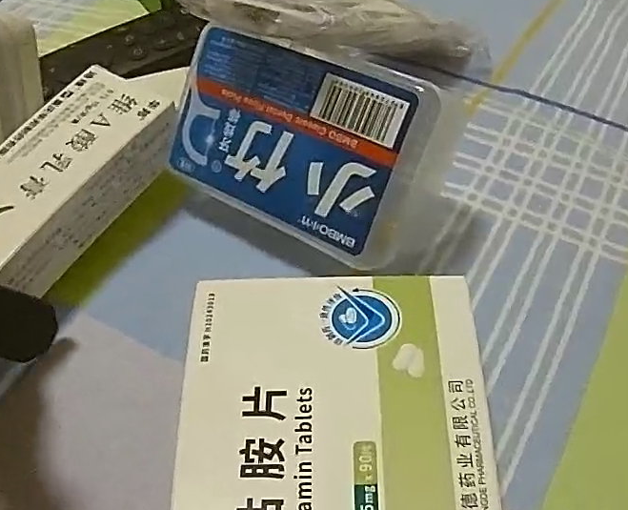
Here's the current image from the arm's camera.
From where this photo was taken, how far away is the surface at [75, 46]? 29.5 cm
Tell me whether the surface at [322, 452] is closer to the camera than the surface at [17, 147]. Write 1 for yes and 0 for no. 1
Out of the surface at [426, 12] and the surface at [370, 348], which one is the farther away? the surface at [426, 12]
